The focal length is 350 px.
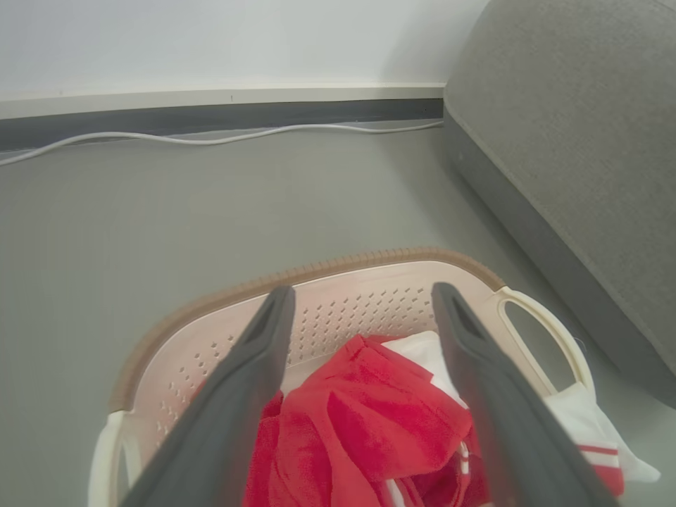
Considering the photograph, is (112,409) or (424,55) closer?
(112,409)

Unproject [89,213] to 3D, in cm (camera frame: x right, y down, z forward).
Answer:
(-30.1, -4.9, 43.9)

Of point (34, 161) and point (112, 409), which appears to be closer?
point (112, 409)

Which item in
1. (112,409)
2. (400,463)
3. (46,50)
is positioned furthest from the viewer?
(46,50)

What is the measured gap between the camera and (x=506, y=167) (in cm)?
44.6

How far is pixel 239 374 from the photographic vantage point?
7.5cm

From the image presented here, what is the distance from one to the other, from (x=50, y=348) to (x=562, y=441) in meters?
0.432

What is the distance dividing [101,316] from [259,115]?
375mm

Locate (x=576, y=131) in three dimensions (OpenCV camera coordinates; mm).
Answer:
(259, -134, 350)

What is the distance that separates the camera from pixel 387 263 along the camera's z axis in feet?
0.937

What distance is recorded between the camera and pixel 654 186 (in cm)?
29.1

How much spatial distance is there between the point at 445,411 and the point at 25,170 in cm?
57.4

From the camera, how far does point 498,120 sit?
443 millimetres

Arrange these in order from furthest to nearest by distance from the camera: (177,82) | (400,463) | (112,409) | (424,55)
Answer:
(424,55), (177,82), (400,463), (112,409)

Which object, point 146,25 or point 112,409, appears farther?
point 146,25

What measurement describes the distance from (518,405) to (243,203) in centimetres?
46.9

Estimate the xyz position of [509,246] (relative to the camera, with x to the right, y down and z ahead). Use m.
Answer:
(0.274, -0.011, 0.526)

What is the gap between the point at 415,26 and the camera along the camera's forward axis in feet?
1.817

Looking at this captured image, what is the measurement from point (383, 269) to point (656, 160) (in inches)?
10.86

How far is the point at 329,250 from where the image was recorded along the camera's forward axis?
0.464 meters

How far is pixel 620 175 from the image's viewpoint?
31.7cm

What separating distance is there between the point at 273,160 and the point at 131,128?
0.200 m

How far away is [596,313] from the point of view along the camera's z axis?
38.2 centimetres
